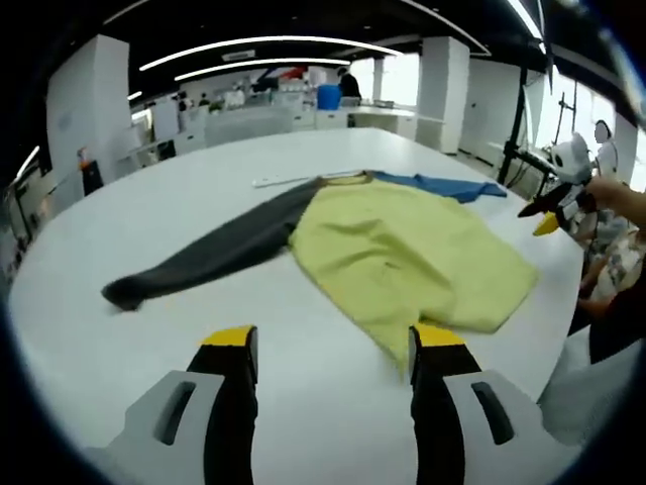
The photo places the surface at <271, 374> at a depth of 152 mm.
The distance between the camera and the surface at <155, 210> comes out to 371 mm.
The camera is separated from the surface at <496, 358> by 148 mm.
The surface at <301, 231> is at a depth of 305 mm.
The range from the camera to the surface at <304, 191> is 412 mm.
